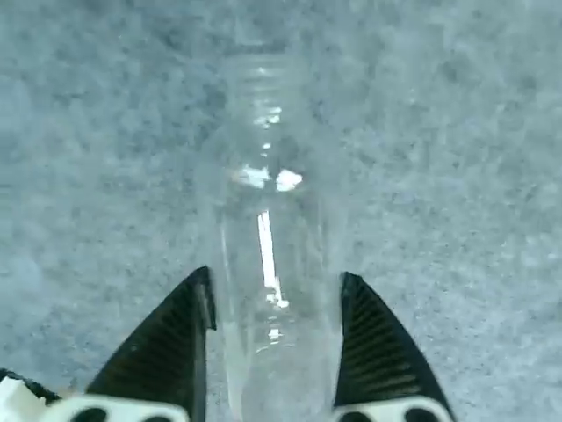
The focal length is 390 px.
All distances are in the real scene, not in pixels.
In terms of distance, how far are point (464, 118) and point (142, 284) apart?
5.23 inches

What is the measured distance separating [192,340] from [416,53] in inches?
3.79

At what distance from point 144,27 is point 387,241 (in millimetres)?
102

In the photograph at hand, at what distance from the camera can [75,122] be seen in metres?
0.131

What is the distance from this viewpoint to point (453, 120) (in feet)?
0.386

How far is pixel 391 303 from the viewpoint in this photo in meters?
0.152

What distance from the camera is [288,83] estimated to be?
11.8 cm

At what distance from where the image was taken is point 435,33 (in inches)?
4.24

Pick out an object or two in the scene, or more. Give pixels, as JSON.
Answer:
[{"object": "clear bottle", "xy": [268, 202]}]

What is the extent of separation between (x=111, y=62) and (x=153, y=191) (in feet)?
0.141

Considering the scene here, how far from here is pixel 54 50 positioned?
0.396 feet

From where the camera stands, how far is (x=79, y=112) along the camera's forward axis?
0.129m

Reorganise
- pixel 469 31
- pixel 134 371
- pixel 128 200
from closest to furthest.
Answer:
pixel 134 371, pixel 469 31, pixel 128 200

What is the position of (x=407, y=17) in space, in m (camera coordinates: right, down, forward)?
(0.031, -0.052, 0.107)

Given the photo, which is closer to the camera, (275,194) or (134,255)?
(275,194)

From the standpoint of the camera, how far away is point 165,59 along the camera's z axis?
11.8 cm

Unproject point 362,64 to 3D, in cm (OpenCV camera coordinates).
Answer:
(2.0, -4.2, 11.3)

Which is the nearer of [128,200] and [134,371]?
[134,371]
